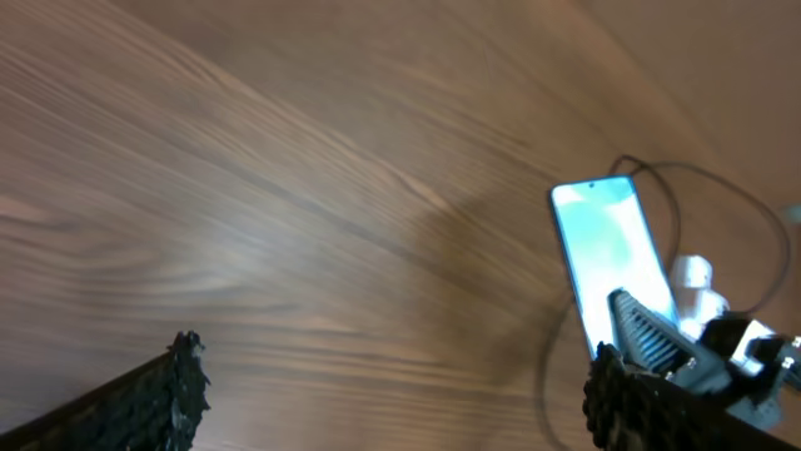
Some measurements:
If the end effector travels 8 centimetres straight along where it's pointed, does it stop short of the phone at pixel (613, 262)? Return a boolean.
True

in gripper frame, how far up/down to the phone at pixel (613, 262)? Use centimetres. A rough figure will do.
9 down

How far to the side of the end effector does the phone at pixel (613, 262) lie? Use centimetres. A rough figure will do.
16 right

